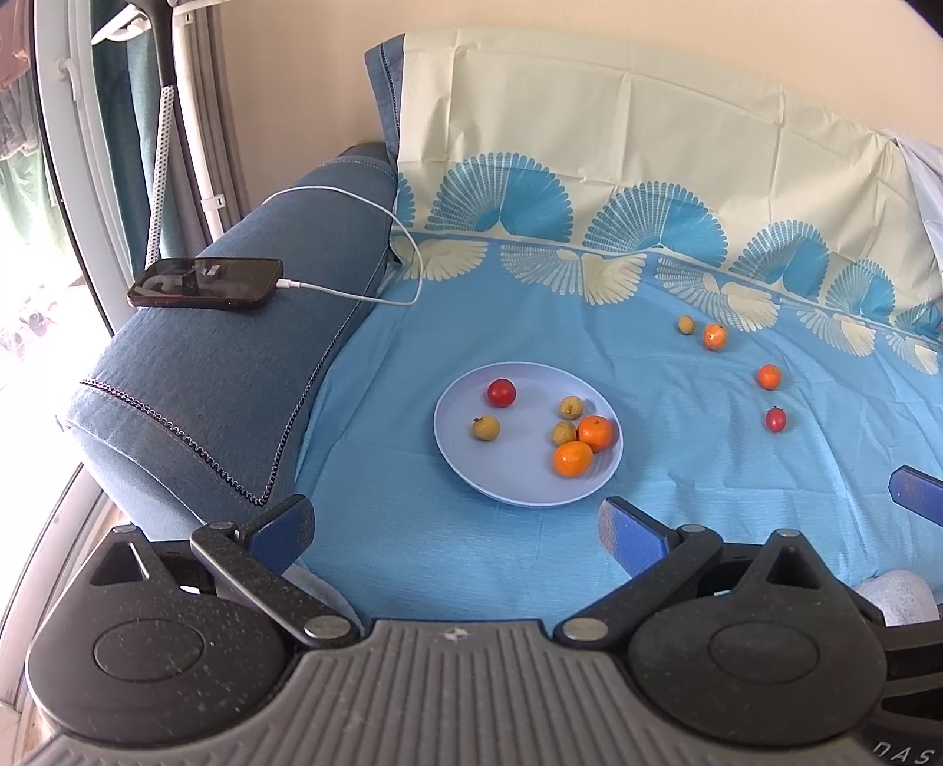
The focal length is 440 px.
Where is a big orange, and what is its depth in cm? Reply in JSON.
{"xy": [574, 456], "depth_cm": 40.6}
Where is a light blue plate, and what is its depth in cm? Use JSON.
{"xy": [512, 469], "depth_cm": 42.5}
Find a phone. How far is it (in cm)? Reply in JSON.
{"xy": [188, 283], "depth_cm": 36.0}
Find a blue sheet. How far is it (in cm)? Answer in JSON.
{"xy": [407, 541], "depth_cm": 37.1}
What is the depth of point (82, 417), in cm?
24.4
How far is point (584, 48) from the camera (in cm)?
54.8
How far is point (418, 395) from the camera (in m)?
0.50
